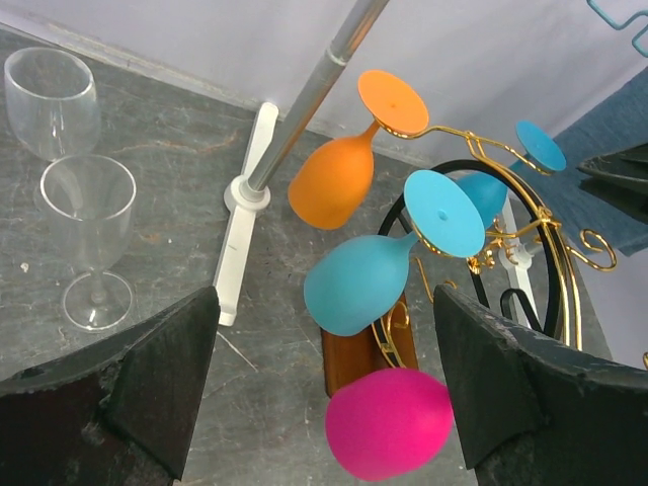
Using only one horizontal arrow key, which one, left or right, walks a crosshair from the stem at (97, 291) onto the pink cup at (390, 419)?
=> right
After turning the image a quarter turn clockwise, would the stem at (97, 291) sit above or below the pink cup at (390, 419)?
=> above
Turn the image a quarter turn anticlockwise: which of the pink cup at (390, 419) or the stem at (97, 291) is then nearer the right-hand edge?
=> the pink cup
